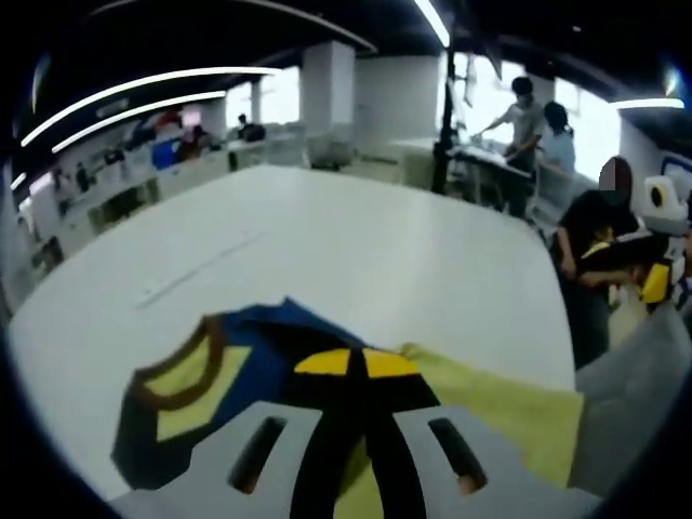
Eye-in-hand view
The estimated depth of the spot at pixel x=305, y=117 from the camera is 3.848 metres.
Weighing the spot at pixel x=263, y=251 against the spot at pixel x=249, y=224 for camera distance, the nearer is the spot at pixel x=263, y=251.
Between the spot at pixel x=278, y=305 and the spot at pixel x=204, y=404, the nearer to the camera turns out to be the spot at pixel x=204, y=404.
